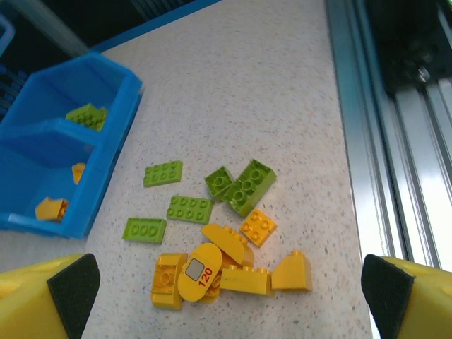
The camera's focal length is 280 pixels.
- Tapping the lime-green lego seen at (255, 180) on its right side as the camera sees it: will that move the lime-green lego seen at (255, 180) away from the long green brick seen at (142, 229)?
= no
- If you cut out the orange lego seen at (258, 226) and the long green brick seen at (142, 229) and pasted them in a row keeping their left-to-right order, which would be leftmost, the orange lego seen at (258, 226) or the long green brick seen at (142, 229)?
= the long green brick
